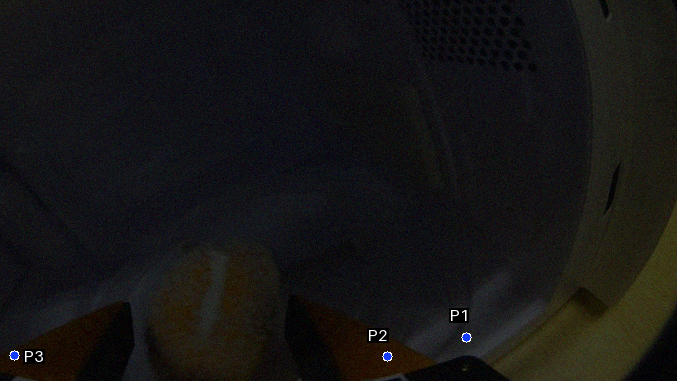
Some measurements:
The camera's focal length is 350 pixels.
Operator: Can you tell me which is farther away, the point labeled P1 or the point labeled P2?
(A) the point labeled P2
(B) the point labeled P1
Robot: (B) the point labeled P1
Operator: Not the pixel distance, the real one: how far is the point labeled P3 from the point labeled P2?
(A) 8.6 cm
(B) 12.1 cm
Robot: (B) 12.1 cm
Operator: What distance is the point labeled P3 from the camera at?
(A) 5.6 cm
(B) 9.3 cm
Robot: (A) 5.6 cm
